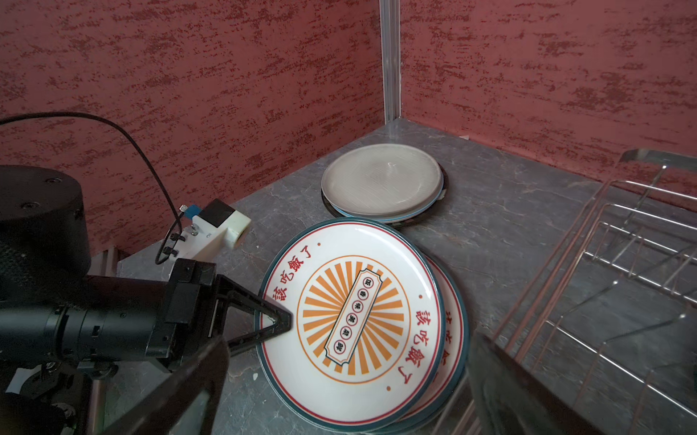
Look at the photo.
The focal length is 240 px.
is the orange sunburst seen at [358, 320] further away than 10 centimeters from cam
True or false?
True
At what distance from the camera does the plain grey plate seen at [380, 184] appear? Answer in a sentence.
Its depth is about 43.8 centimeters.
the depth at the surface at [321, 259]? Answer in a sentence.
I'd say 28.7 centimeters.
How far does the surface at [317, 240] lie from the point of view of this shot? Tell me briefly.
Approximately 29.4 centimeters.
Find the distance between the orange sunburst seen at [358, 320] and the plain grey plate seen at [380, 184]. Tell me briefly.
Around 24.3 centimeters, point to point.
